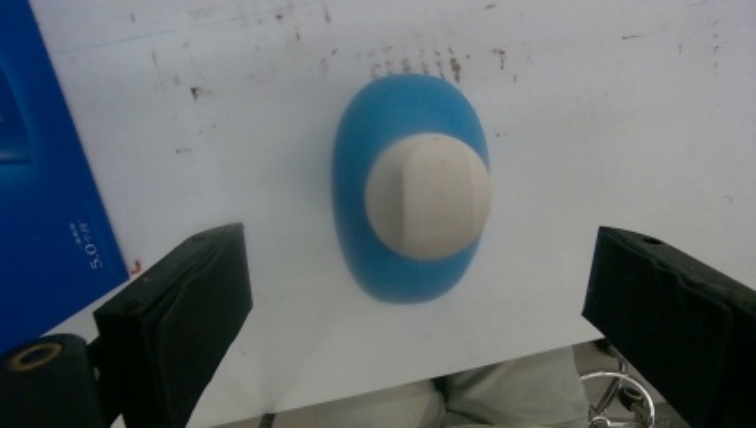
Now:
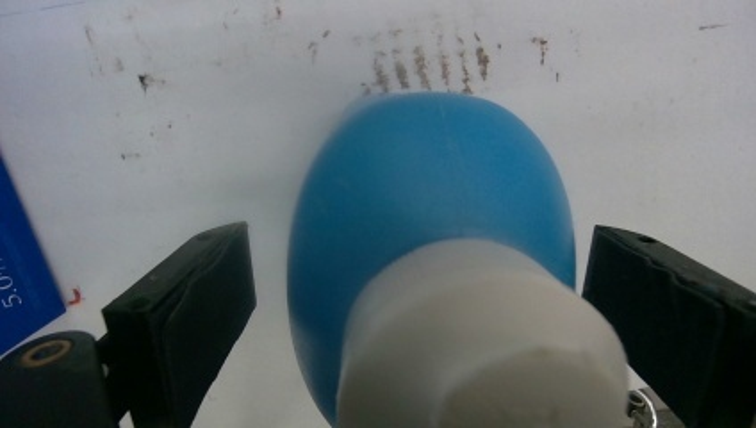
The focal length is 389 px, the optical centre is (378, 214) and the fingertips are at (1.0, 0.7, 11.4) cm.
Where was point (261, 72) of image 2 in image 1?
[284, 82]
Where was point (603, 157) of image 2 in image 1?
[557, 142]
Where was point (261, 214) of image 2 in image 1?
[284, 196]
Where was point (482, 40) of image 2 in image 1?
[454, 52]
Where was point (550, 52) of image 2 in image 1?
[507, 60]
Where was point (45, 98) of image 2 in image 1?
[119, 108]
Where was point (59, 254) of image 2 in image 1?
[125, 231]
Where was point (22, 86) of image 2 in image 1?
[103, 99]
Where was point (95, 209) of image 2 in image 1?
[154, 194]
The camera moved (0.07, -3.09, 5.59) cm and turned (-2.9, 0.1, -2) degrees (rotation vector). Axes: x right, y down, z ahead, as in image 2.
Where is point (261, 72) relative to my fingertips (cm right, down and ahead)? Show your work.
In image 1: (284, 82)
Lens distortion: small
Corrected for the turn = (284, 82) rotated by (2.9, -0.1, 2) degrees = (287, 56)
Parallax in x = 287 − 261 = 26 px
Pixels from centre = 287 − 378 = -91 px
Depth = (focal length × move right − pixels from centre × move ahead) ÷ parallax = (389 × 0.07 − (-91) × 5.59) ÷ 26 = (27.23 − (-508.69)) ÷ 26 = 535.92 ÷ 26 = 20.6 cm
Right of the camera = (x − centre x) × depth ÷ focal length = (261 − 378) × 20.6 ÷ 389 = -6.2 cm
Down from the camera = (y − centre y) × depth ÷ focal length = (72 − 214) × 20.6 ÷ 389 = -7.5 cm
From the fingertips = (right, down, depth) − fingertips = (-6.2, -7.5, 20.6) − (1.0, 0.7, 11.4) = (-7.2, -8.2, 9.2) cm
Is that point where the fingertips would close? no
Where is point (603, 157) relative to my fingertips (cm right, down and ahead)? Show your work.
In image 1: (557, 142)
Lens distortion: small
Corrected for the turn = (557, 142) rotated by (2.9, -0.1, 2) degrees = (561, 128)
Parallax in x = 561 − 603 = -42 px
Pixels from centre = 561 − 378 = 183 px
Depth = (focal length × move right − pixels from centre × move ahead) ÷ parallax = (389 × 0.07 − 183 × 5.59) ÷ (-42) = (27.23 − 1022.97) ÷ (-42) = -995.74 ÷ (-42) = 23.7 cm
Right of the camera ≈ 13.9 cm
Down from the camera ≈ -3.5 cm
From the fingertips = (right, down, depth) − fingertips = (13.9, -3.5, 23.7) − (1.0, 0.7, 11.4) = (12.9, -4.2, 12.3) cm
Is that point where the fingertips would close? no
